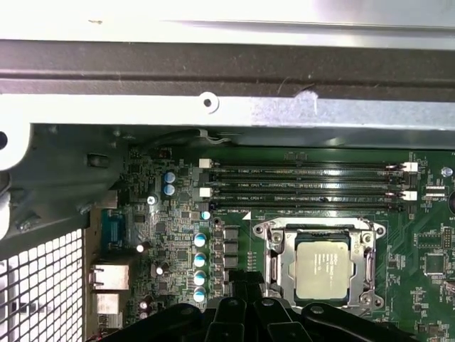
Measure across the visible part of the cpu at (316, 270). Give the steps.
Physical size ≈ 4.3 cm
Edge pixels: (295, 270), (351, 270)
Size in the image = 351 - 295 = 56 px
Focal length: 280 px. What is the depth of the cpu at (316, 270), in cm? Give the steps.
Depth = focal length · physical size / size in the image = 280 · 4.3 / 56 = 21.5 cm
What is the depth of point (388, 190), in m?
0.21
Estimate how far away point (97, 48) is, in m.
0.06
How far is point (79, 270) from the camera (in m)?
0.17
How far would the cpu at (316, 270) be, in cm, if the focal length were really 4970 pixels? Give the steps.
Depth = focal length · physical size / size in the image = 4970 · 4.3 / 56 = 381.6 cm
